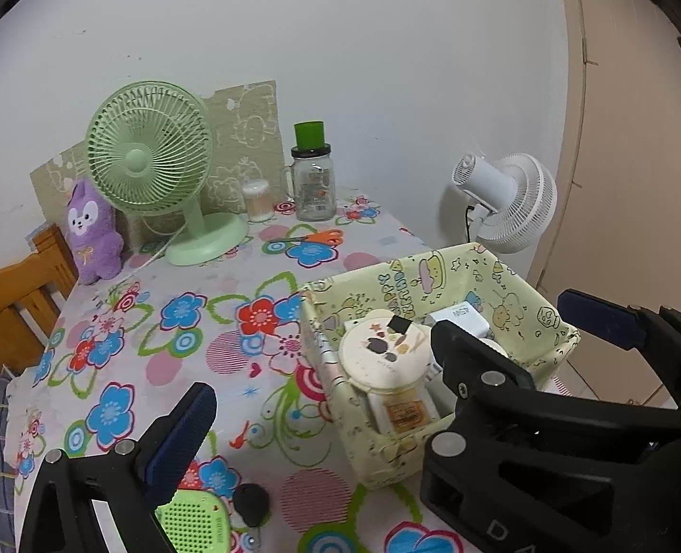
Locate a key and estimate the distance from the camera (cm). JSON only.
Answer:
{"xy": [251, 513], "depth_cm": 16.7}

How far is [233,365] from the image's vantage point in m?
0.292

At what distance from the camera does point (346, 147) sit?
63.4 centimetres

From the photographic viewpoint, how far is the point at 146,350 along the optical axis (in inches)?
12.17

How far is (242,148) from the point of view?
0.552 metres

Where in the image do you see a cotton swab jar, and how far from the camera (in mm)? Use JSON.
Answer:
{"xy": [257, 201], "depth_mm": 545}

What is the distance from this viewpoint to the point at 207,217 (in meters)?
0.557

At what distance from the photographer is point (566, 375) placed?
96.1 centimetres

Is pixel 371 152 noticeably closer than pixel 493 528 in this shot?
No

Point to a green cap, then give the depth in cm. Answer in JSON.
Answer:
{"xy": [309, 135], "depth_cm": 46.0}

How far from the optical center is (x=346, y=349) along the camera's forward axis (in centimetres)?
22.0

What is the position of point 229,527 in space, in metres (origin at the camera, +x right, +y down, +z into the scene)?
(-0.086, 0.193, 0.152)

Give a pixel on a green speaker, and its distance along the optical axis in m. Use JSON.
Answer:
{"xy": [192, 527], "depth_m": 0.145}

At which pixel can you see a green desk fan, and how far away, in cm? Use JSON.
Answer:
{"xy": [155, 159], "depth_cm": 31.3}

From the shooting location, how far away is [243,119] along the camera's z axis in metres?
0.517

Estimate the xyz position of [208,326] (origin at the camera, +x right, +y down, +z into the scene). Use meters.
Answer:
(-0.167, 0.061, 0.340)

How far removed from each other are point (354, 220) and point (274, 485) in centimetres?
45.4

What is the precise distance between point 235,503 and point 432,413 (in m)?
0.173

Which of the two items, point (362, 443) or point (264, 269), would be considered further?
point (264, 269)

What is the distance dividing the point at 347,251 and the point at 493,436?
41.2 centimetres

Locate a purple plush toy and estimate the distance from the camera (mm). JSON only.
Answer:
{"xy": [92, 236], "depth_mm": 408}

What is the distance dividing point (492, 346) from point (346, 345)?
0.155 meters

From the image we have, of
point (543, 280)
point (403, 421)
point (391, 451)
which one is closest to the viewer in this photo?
point (391, 451)
